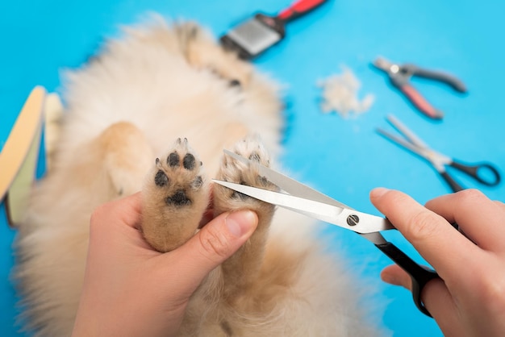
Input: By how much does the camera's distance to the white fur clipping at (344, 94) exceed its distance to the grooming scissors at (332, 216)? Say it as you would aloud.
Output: ten inches
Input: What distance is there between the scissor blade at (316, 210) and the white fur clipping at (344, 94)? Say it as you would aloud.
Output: eleven inches
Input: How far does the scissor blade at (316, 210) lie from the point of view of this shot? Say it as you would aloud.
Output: thirteen inches
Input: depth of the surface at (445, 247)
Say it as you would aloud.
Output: twelve inches
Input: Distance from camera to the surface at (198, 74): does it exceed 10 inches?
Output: yes
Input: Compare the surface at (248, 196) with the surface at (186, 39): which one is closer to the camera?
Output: the surface at (248, 196)
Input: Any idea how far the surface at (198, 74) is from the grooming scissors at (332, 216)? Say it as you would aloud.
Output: eleven inches
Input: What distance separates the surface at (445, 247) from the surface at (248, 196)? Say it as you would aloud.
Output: four inches
